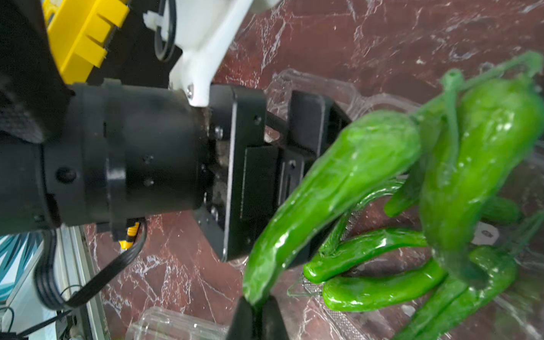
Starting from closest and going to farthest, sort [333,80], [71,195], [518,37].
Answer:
[71,195], [518,37], [333,80]

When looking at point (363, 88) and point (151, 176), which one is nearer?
point (151, 176)

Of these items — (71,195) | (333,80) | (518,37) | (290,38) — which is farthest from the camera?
(290,38)

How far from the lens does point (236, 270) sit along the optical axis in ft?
0.895

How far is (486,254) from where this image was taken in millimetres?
158

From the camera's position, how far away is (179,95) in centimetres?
11.4

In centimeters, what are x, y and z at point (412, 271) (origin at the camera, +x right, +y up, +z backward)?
(9.6, -6.5, -18.6)

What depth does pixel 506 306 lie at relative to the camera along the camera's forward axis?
169mm

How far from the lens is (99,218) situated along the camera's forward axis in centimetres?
9.7

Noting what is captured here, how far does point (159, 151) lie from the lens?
0.324 ft

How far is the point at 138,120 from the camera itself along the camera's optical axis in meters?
0.096

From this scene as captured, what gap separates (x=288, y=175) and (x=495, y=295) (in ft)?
0.481

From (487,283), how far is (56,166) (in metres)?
0.212

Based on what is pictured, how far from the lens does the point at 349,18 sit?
0.928ft

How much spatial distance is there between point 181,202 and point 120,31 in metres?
0.293

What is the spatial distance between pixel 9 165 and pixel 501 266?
23.0cm

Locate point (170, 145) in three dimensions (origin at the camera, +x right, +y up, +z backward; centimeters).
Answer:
(-4.1, 0.9, -10.1)

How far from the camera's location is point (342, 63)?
273 millimetres

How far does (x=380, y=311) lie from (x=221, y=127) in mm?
181

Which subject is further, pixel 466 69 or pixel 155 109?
pixel 466 69

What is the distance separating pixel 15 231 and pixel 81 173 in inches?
1.23

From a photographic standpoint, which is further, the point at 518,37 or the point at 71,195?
the point at 518,37

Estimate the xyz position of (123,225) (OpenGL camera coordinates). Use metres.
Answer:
(-0.062, -0.021, -0.103)
